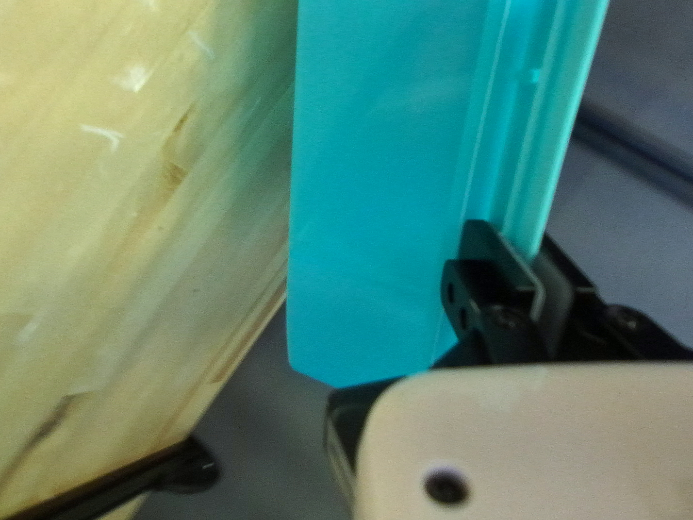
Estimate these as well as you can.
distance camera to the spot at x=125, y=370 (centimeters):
29.7
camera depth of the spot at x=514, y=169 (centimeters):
14.0
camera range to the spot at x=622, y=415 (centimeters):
7.6
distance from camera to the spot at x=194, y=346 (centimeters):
36.8
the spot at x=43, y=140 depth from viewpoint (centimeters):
15.7
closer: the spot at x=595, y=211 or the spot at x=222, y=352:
spot at x=222, y=352
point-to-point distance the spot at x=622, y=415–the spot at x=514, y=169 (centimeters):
7.9
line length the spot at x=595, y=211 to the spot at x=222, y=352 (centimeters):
47.3
